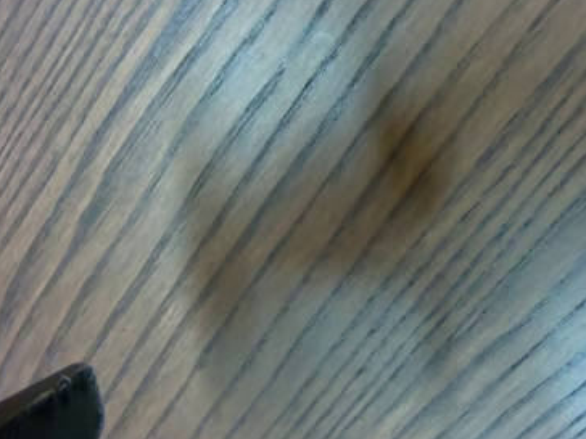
**Question:** Tell me the distance from the viewpoint to the surface at (464, 357).
**Answer:** 15.5 cm

**Question:** Find the distance between the surface at (210, 351) and the camera.
**Answer:** 17.0 cm

**Question:** What is the distance between the camera and the surface at (147, 26)?
**Answer:** 15.0 cm

**Question:** what is distance of the surface at (247, 94) to the camera
**Answer:** 14.9 cm

**Question:** Estimate depth: the surface at (221, 219).
**Answer:** 15.9 cm

**Question:** What's the depth of the surface at (100, 156) in this frame?
**Answer:** 16.1 cm

**Question:** what depth is the surface at (543, 201) at
**Answer:** 14.0 cm

